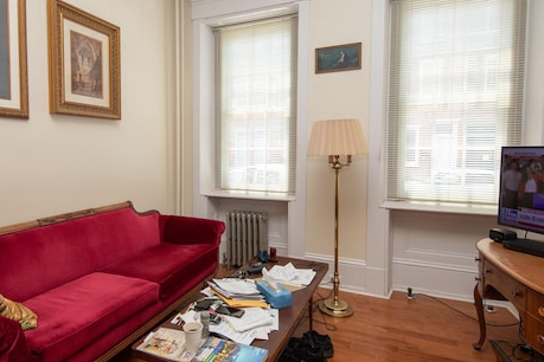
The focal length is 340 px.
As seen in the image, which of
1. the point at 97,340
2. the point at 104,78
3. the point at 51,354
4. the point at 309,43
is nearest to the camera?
the point at 51,354

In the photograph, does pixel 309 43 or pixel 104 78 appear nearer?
pixel 104 78

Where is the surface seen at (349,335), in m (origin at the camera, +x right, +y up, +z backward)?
(0.52, -1.07, -2.49)

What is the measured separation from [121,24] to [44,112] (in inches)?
45.5

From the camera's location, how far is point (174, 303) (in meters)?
2.40

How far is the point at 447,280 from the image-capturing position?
10.4ft

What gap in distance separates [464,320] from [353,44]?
2370 millimetres

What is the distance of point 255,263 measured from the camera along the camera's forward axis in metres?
2.49

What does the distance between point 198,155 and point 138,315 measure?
1964 millimetres

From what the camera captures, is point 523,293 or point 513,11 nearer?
point 523,293

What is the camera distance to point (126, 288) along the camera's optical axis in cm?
197

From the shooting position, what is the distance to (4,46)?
1.87 meters

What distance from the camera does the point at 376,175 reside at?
306 cm

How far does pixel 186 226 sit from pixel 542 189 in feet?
8.18

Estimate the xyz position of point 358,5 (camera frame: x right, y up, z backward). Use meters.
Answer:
(0.74, 1.54, -3.00)

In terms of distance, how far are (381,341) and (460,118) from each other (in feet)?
6.29

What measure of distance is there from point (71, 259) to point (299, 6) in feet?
9.49

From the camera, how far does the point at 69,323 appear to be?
5.07 feet

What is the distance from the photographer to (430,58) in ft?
10.1

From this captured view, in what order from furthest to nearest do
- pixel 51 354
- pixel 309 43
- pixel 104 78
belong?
pixel 309 43
pixel 104 78
pixel 51 354

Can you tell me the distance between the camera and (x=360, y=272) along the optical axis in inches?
125

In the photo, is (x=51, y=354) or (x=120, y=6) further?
(x=120, y=6)

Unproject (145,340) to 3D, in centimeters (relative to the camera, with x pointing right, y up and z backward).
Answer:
(-57, -71, -148)
